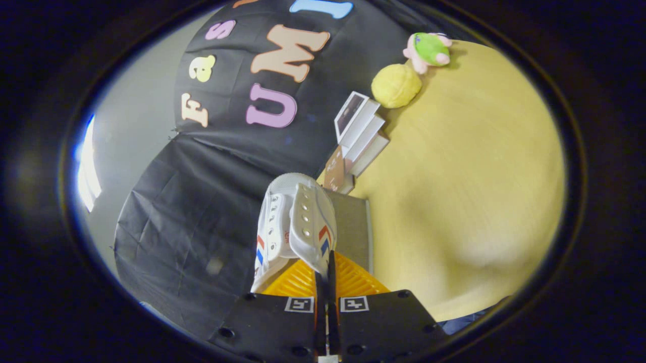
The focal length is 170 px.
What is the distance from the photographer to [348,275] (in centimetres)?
10.1

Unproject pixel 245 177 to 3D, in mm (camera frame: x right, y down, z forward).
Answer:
(-576, -87, 1060)

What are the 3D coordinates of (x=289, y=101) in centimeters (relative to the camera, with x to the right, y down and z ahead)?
(-21.3, -56.5, 80.8)

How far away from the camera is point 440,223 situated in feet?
0.69

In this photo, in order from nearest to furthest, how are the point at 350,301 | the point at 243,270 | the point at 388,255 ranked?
the point at 350,301, the point at 388,255, the point at 243,270

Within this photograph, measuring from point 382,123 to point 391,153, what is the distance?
0.336 feet

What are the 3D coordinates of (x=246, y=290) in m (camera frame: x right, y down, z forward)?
(-0.414, 0.604, 0.613)

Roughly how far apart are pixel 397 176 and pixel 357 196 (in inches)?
6.80

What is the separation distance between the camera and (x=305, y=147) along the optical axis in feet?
3.49

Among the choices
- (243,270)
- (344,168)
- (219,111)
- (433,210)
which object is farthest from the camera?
(219,111)

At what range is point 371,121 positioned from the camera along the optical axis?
1.338 feet

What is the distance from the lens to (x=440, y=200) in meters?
0.23

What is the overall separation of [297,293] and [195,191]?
1122 mm

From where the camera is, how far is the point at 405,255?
0.810 ft

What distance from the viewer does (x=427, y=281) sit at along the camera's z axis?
0.18 m

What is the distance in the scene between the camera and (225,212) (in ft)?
2.83

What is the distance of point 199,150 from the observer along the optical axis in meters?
1.00

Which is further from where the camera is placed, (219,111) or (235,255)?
(219,111)

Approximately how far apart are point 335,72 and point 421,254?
0.89m

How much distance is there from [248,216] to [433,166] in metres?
0.97

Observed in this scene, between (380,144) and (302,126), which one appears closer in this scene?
(380,144)

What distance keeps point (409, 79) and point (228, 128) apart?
1.16 metres

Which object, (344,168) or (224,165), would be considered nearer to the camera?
(344,168)
